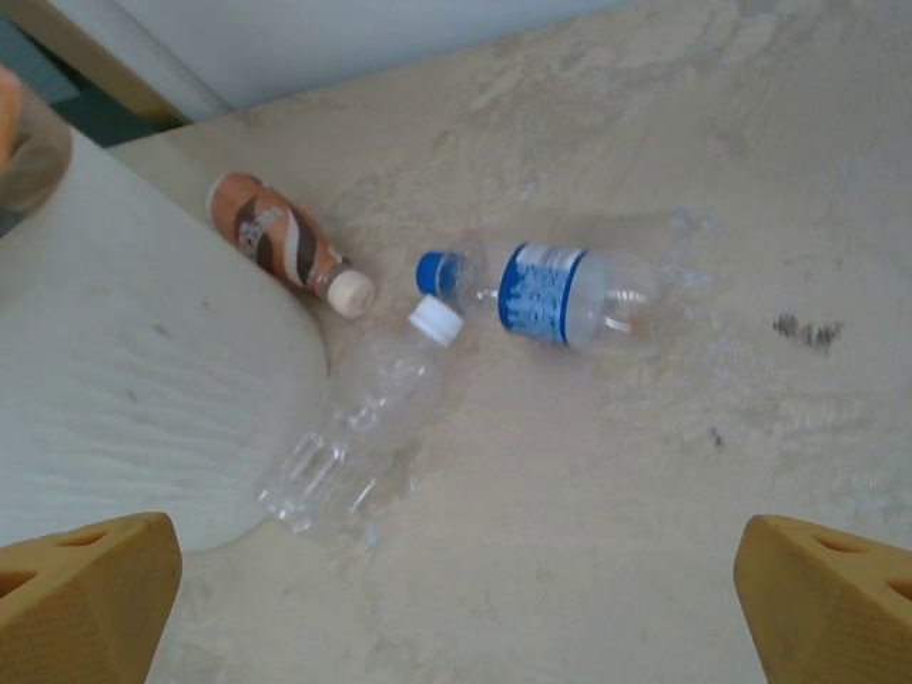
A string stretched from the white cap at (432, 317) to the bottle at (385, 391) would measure 53mm.
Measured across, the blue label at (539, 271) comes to 40mm.
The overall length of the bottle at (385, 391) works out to 160mm.
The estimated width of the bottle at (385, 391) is 60mm.
